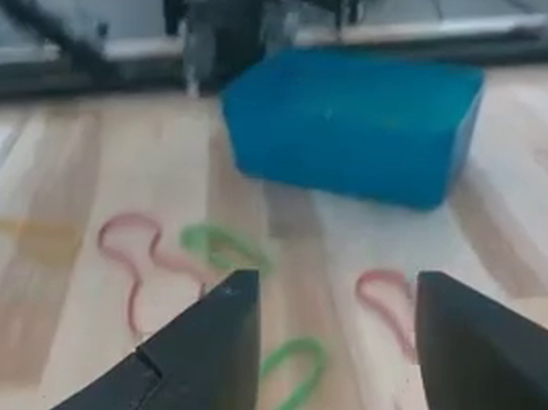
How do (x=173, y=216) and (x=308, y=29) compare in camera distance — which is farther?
(x=308, y=29)

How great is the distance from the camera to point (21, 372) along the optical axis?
362 mm

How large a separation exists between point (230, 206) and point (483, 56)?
0.377 metres

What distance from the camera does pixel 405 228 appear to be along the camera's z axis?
1.519ft

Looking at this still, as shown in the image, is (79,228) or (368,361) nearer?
(368,361)

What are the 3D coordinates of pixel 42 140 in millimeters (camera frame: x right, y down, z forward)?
(-215, -60, 615)

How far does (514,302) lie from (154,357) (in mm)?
356

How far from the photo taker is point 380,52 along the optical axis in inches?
29.54

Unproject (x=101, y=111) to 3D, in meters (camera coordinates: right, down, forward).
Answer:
(-0.173, -0.094, 0.666)

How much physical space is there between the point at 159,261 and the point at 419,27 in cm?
54.1

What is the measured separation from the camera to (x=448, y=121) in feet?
1.839

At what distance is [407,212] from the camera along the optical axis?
481 mm

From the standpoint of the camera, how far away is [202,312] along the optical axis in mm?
88

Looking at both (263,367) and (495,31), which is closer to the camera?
(263,367)

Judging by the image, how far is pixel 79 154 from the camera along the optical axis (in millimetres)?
587

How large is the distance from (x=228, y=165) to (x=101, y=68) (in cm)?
21.7

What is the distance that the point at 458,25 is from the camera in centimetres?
84.1

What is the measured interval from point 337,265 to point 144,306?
0.407 feet

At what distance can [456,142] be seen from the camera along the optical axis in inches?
17.81

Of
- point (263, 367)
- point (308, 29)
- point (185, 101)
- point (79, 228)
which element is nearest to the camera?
point (263, 367)

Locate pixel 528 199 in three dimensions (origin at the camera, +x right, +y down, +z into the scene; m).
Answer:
(0.187, -0.004, 0.487)

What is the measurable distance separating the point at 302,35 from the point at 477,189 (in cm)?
41.3

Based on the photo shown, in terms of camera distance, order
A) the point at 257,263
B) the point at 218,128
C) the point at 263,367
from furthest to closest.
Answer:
the point at 218,128, the point at 257,263, the point at 263,367
